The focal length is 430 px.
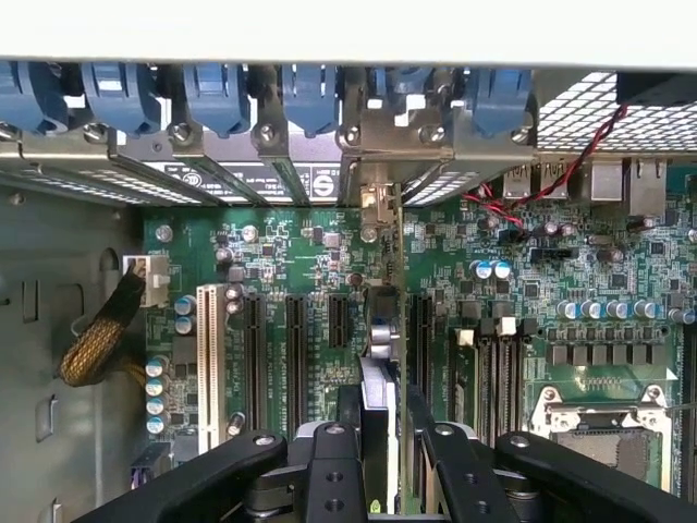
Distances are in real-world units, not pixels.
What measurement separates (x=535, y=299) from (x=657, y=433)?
0.096 meters

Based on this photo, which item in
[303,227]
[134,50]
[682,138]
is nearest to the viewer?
[134,50]

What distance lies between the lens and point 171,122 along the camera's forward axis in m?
0.100

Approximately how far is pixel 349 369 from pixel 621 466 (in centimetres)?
15.0

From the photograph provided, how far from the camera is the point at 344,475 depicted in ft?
0.277

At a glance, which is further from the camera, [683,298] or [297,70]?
[683,298]

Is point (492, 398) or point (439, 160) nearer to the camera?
point (439, 160)

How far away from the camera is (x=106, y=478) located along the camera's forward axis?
0.186m

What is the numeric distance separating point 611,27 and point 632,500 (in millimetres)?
80

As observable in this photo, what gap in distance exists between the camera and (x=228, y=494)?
8.8cm

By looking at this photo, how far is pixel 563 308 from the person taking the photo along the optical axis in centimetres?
21.0

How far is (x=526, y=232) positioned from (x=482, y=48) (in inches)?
5.89

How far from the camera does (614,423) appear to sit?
0.218 m

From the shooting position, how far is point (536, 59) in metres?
0.062

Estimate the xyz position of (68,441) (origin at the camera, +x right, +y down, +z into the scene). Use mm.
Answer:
(-106, 67, 161)

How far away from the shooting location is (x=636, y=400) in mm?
220

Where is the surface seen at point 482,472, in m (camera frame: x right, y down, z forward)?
(0.027, 0.041, 0.085)

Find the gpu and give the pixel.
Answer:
(381, 349)
